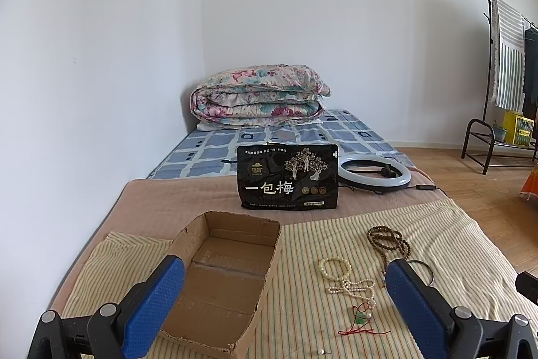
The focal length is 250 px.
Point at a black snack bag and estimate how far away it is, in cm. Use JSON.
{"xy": [288, 177], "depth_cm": 56.8}
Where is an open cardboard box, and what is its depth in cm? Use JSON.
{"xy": [222, 281], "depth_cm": 38.8}
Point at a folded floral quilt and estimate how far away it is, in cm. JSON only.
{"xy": [258, 102], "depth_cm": 123.2}
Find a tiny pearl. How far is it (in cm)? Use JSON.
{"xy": [321, 352], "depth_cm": 27.6}
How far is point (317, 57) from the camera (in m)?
1.544
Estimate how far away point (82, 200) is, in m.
0.460
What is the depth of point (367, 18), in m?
1.391
